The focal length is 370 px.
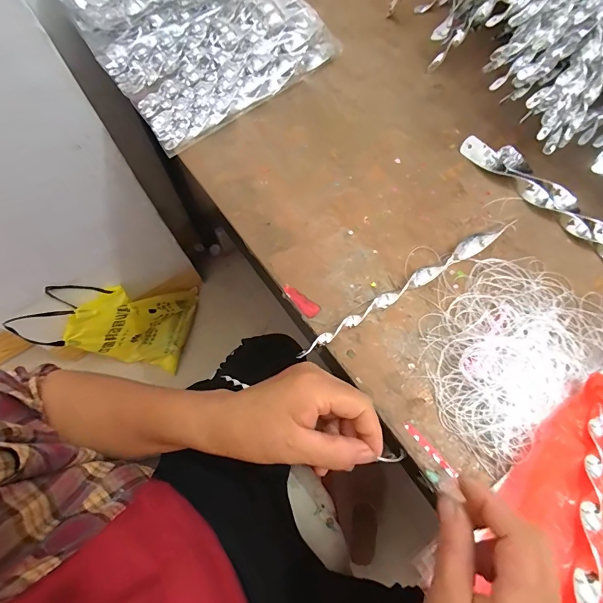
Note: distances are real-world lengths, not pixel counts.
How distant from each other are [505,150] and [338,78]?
263mm

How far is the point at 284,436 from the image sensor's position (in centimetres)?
24.6

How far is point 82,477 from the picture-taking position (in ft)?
0.863

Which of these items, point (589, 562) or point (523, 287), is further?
point (523, 287)

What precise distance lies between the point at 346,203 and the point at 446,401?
25.9 centimetres

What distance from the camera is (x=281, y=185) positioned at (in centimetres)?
48.0

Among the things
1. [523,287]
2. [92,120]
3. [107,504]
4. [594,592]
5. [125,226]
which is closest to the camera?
[107,504]

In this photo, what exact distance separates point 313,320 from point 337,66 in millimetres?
415

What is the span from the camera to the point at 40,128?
2.056ft

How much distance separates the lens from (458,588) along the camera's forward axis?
7.94 inches

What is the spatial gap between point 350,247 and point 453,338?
154 mm

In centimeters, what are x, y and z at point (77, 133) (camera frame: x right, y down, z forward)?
(-38.7, -28.9, 64.3)

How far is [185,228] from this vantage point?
120.0cm

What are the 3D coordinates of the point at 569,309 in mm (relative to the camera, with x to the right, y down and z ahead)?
(287, 9, 399)

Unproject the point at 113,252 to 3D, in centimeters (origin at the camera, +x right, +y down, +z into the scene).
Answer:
(-46.2, -11.9, 91.6)

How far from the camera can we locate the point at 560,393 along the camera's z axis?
356 millimetres

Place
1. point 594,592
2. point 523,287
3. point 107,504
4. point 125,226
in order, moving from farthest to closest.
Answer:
point 125,226 > point 523,287 > point 594,592 > point 107,504

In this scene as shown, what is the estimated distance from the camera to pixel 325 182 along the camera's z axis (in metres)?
0.481

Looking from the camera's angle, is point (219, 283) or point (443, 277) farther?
point (219, 283)

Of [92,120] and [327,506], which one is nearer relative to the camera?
[327,506]

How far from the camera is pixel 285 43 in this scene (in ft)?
1.782

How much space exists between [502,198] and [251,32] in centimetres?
43.2

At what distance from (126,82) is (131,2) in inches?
4.02
